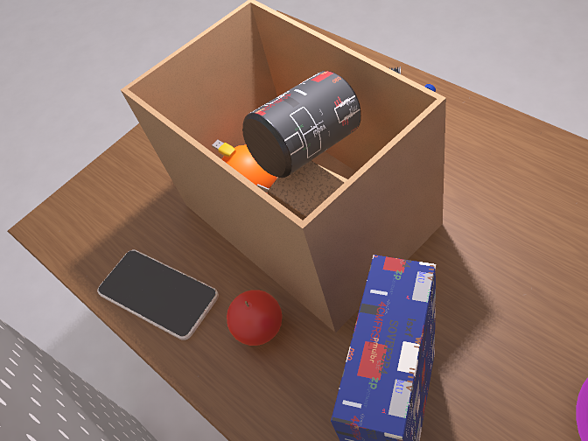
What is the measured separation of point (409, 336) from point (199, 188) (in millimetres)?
351

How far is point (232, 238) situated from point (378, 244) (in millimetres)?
212

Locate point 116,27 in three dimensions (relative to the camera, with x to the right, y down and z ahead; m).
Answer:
(-0.693, -0.756, 2.333)

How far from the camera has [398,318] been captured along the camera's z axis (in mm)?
470

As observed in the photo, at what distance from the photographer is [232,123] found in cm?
81.5

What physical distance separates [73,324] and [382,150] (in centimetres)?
126.6

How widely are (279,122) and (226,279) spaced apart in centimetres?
26.7

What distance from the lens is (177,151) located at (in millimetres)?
668

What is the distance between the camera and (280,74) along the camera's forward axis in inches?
31.29

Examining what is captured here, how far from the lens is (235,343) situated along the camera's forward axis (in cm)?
70.7

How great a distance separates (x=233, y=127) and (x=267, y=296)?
0.264 m

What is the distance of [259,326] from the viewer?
2.157 ft

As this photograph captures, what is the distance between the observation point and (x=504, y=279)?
686mm

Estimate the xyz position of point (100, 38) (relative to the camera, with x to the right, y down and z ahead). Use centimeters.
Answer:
(-75.0, -70.7, 231.2)

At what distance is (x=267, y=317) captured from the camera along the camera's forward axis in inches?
26.03

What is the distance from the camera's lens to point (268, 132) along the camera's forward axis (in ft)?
1.879

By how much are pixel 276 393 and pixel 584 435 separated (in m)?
0.321

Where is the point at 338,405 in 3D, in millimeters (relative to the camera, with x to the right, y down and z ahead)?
(33, 139, 440)
